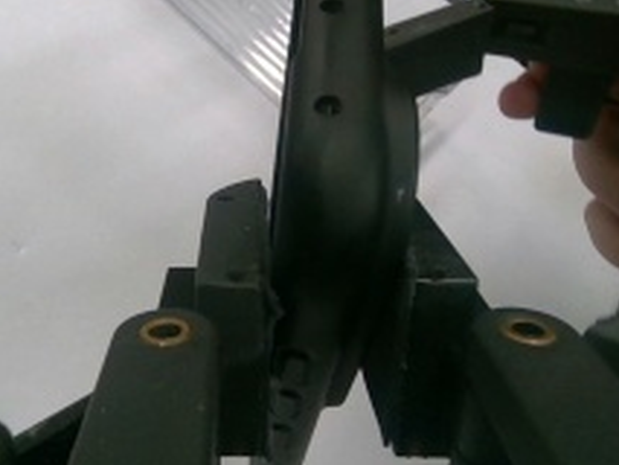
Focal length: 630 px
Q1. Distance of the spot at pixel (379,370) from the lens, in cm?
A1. 9.0 cm

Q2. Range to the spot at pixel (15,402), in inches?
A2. 8.5 in

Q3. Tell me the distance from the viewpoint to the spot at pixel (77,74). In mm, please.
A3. 303 mm

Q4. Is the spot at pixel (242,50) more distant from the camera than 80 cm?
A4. No

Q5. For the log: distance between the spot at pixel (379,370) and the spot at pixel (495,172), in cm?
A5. 35.9 cm

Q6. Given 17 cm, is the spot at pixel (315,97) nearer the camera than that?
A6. Yes

